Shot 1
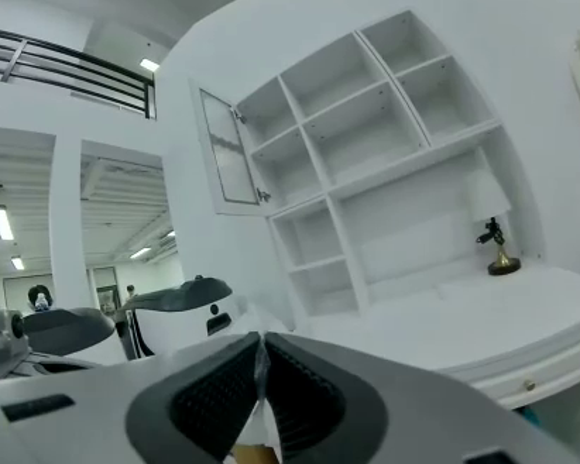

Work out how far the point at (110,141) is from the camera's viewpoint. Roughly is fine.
1.4 metres.
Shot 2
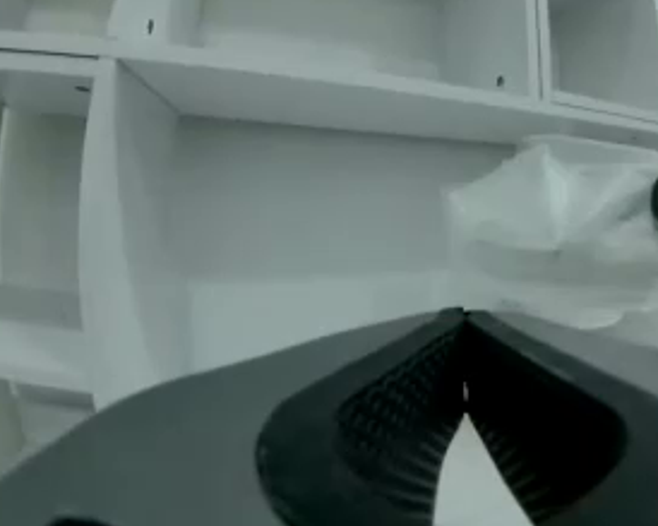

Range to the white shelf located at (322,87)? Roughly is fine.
0.3 metres.
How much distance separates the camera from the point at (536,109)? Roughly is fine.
0.3 metres.
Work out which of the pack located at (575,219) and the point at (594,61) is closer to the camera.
The pack located at (575,219).
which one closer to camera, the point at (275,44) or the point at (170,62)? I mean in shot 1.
The point at (275,44).
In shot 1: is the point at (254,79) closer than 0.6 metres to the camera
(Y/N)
N.
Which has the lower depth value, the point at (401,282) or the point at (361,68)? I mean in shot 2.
The point at (361,68).
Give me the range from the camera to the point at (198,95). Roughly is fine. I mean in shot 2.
0.4 metres.
